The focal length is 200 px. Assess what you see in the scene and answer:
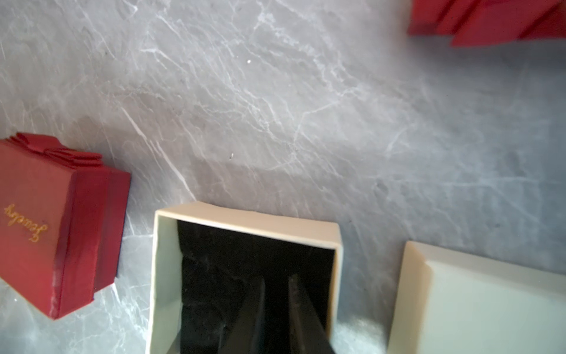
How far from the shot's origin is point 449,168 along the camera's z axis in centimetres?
8.9

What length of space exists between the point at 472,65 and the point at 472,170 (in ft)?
0.14

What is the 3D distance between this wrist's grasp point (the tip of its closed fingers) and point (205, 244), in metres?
0.04

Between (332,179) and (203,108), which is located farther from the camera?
(203,108)

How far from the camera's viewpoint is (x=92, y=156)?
0.13 m

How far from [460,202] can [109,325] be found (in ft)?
0.80

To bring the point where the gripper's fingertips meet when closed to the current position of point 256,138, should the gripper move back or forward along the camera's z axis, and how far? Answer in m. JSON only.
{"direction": "forward", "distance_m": 0.021}

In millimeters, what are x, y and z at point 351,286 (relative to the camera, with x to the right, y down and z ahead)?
(38, 55, 102)

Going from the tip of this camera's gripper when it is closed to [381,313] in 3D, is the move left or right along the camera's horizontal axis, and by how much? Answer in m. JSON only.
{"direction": "right", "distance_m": 0.052}

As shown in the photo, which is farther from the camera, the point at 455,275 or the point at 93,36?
the point at 93,36

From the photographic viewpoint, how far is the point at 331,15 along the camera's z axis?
10.3cm

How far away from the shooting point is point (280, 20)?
0.11 meters

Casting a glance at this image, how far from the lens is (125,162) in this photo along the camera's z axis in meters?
0.15

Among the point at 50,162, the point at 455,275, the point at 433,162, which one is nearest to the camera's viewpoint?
the point at 455,275

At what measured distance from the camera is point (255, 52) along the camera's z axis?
0.12 meters

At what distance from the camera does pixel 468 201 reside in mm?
88

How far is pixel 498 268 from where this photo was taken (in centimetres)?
7.6

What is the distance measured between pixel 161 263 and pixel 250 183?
5.7 cm

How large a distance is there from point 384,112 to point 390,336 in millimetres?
102

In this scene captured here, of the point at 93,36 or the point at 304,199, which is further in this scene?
the point at 93,36

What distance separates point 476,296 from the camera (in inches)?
2.71

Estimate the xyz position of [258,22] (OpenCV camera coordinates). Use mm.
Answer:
(-11, -81, 115)

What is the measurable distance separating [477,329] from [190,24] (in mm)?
197

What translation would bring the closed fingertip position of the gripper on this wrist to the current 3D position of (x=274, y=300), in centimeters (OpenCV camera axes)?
(-0.2, 0.8, 0.2)

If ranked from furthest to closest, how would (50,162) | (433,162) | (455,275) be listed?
(50,162) > (433,162) > (455,275)

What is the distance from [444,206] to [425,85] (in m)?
0.05

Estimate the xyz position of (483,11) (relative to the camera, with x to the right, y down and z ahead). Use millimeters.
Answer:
(66, -48, 63)
